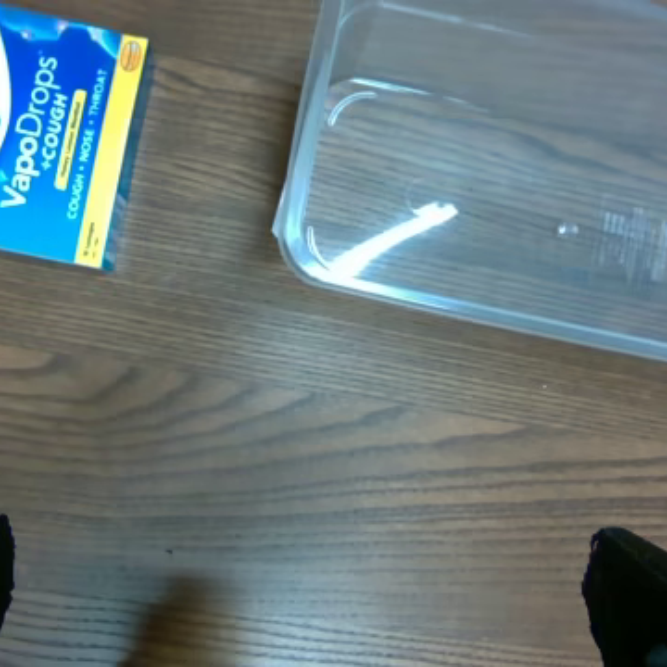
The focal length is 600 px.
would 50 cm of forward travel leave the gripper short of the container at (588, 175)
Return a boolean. False
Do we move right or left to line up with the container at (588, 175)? Right.
